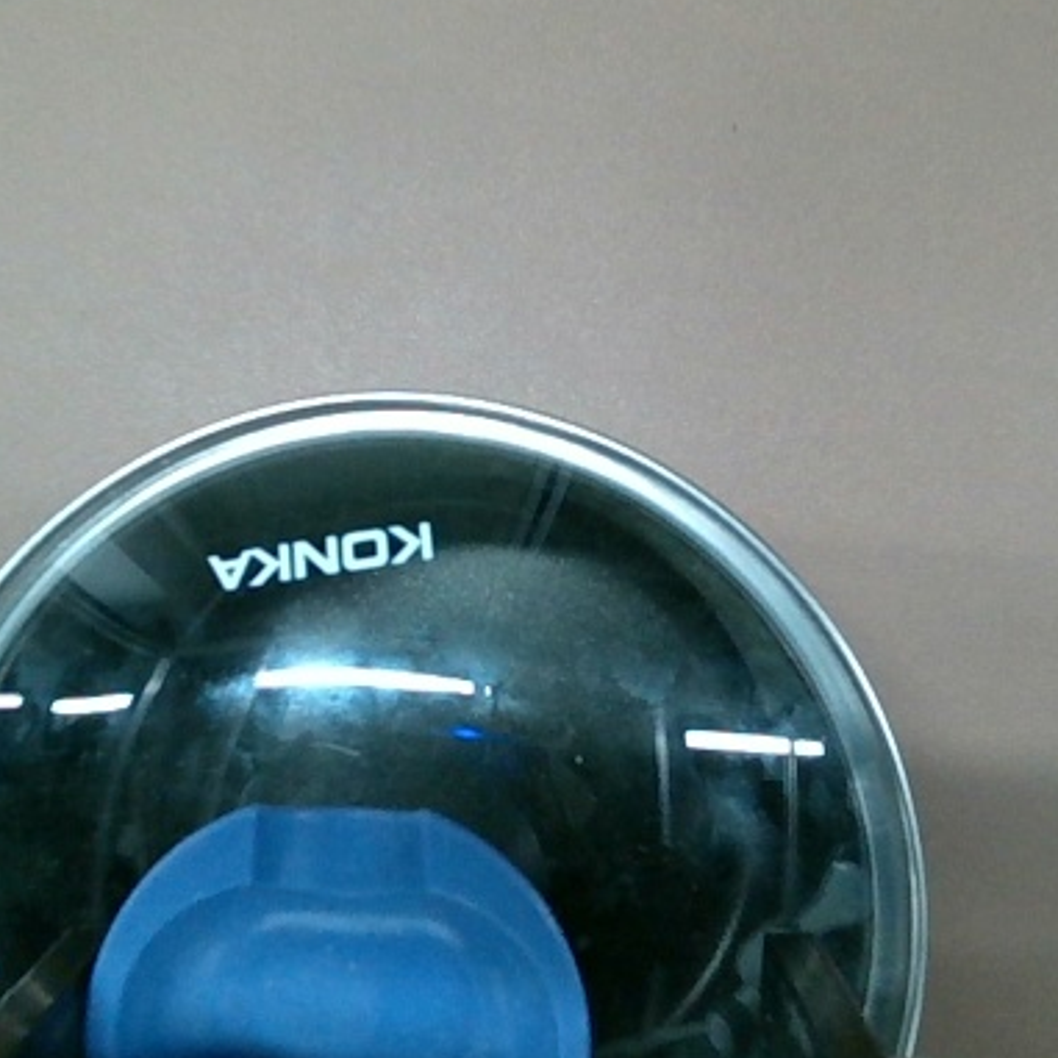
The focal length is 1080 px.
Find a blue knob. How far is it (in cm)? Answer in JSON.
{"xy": [337, 1006], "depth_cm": 12.8}
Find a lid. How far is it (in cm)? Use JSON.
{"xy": [462, 609], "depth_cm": 18.8}
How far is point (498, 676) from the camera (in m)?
0.189
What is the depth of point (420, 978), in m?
0.129
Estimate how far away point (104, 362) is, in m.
0.265
